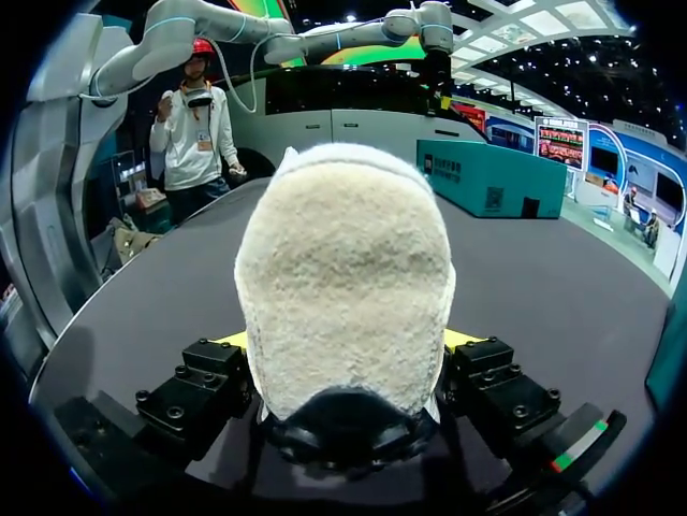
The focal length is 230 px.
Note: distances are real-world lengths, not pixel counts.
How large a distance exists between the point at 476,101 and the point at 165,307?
554.7 centimetres

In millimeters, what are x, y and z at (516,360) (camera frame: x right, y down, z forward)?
(118, 79, 112)

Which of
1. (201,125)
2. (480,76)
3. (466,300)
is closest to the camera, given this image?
(466,300)

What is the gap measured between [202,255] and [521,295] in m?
0.389

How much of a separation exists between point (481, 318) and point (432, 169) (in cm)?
49.8

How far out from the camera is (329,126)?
2.249 meters

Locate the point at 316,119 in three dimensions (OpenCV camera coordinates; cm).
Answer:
(-35.2, -139.8, 221.1)

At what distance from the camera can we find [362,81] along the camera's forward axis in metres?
2.112

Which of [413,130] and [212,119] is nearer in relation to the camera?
[212,119]

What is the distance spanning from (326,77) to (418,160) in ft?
7.329

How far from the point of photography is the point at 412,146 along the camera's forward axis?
7.874 ft

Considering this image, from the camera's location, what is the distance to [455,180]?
44.1 cm

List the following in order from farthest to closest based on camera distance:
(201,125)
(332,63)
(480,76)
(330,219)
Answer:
(480,76) > (332,63) > (201,125) > (330,219)

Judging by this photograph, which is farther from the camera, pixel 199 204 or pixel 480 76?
pixel 480 76

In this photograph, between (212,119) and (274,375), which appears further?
(212,119)

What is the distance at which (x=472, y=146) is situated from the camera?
0.354 m

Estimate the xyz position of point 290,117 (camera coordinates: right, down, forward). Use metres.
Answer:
(-0.641, -1.436, 2.181)

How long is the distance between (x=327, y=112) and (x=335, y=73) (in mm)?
528

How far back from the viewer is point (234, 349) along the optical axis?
0.242ft

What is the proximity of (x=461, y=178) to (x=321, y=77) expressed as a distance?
2.491m

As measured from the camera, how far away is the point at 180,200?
974 mm

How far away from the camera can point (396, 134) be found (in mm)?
2335

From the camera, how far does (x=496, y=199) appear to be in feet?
1.178
